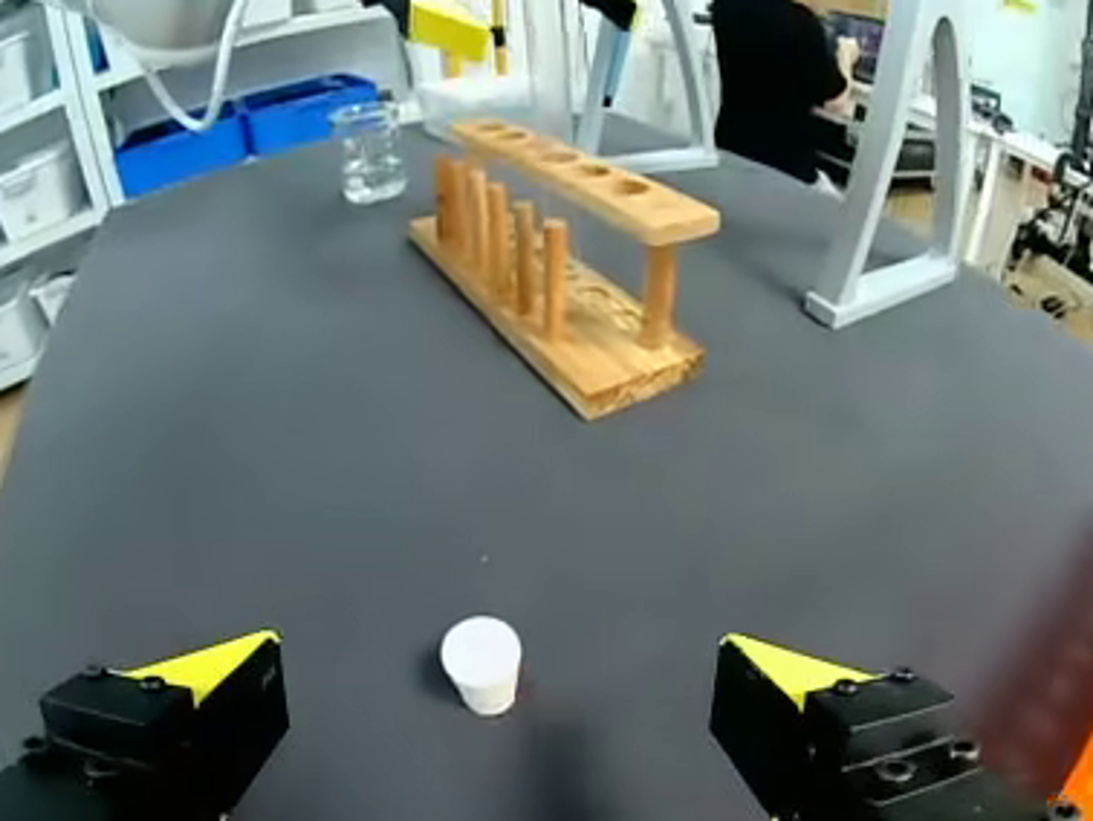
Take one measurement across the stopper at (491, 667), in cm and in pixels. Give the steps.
Physical span ≈ 2.0 cm
Edges: (443, 667), (519, 667)
Apparent span = 519 - 443 = 76 px
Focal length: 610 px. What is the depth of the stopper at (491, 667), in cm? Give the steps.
Depth = focal length * physical span / apparent span = 610 * 2.0 / 76 = 16.1 cm
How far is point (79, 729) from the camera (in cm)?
5.5
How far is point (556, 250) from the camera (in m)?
0.26
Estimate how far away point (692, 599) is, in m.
0.19
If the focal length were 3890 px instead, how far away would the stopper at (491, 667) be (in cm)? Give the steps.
Depth = focal length * physical span / apparent span = 3890 * 2.0 / 76 = 102.4 cm
